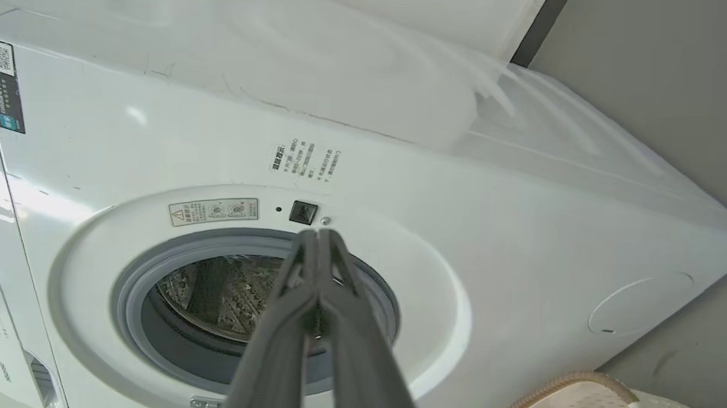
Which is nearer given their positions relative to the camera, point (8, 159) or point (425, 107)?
point (8, 159)

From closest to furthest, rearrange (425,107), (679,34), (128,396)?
(425,107) < (128,396) < (679,34)

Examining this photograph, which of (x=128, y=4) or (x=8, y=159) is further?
(x=128, y=4)

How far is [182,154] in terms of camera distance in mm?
267

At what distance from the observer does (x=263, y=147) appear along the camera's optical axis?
10.71 inches

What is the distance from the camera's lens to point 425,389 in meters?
0.53

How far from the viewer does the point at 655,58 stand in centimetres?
60.4

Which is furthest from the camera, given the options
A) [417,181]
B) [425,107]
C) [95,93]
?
[425,107]

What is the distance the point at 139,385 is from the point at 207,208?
36.9cm

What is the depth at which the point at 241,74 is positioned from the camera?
28.0 cm

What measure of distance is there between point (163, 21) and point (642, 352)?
26.20 inches

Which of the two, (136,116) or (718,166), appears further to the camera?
(718,166)

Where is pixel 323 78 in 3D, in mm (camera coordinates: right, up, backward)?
(-36, 111, -334)

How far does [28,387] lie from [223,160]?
51.1 cm

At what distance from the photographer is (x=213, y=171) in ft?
0.91

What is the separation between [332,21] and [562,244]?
42.7 centimetres

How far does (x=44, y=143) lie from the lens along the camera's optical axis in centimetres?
24.9

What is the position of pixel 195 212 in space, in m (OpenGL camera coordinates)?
(-0.151, -0.007, -0.323)

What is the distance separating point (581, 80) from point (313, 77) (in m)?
0.60

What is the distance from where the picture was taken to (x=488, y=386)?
531 mm

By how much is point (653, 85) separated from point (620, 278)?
348mm

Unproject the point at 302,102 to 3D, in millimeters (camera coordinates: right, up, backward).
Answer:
(-46, 75, -277)

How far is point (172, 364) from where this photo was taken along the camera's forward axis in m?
0.47
